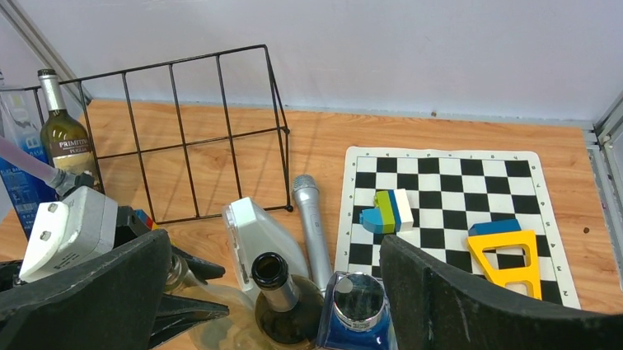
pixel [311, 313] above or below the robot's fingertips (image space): below
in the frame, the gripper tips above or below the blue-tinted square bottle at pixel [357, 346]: above
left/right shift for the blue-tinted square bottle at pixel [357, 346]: right by 5.4 centimeters
